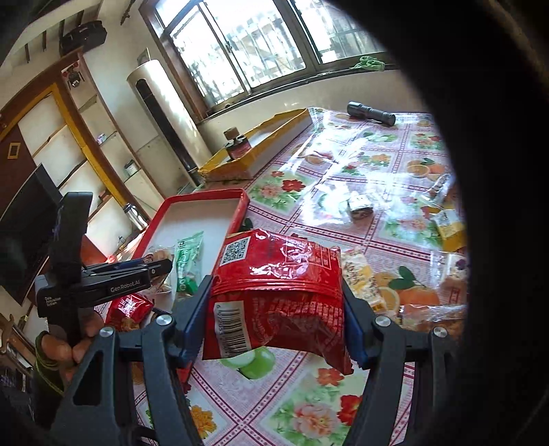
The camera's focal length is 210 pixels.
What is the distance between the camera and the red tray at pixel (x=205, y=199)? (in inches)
14.9 in
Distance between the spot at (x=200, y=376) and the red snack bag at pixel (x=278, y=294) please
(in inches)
7.9 in
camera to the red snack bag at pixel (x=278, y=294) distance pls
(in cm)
8.3 cm
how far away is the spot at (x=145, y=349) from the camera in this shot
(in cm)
5.3 cm
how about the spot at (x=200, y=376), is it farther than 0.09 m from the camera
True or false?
True
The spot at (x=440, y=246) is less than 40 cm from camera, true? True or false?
True
